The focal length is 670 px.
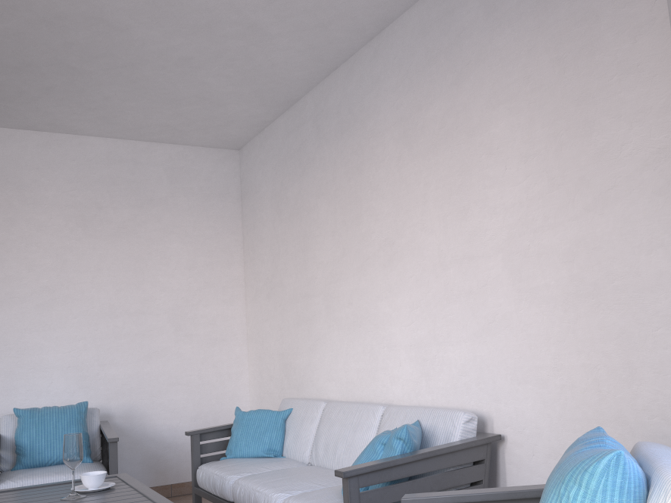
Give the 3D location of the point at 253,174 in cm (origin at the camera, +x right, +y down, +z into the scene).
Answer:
(-70, -65, 572)

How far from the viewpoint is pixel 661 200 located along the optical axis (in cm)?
234

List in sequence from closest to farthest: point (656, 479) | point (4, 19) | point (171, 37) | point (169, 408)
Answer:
point (656, 479), point (4, 19), point (171, 37), point (169, 408)

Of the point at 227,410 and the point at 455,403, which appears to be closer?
the point at 455,403

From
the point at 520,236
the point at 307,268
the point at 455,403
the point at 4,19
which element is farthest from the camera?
the point at 307,268

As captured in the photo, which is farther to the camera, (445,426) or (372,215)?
(372,215)

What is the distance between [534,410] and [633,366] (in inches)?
21.3

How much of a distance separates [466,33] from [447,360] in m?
1.61

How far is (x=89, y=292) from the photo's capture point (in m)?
5.23

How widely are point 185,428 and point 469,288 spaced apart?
3.13 meters

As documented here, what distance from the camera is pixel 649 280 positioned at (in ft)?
7.79

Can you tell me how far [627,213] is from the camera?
2.46 metres

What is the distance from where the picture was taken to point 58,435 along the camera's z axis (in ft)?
14.8

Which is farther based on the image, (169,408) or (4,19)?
(169,408)

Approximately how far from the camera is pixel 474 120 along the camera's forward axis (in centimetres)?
322

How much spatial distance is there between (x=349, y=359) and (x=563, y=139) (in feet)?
6.71

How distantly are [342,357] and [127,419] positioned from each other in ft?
6.56

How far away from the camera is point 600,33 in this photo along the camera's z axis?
259 centimetres

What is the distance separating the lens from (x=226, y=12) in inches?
143

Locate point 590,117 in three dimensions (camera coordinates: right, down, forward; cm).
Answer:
(99, -52, 262)

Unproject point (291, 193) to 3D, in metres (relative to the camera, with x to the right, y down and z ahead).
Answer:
(-0.33, -0.43, 5.03)

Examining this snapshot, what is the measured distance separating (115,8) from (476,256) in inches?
88.9

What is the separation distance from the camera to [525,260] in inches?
114
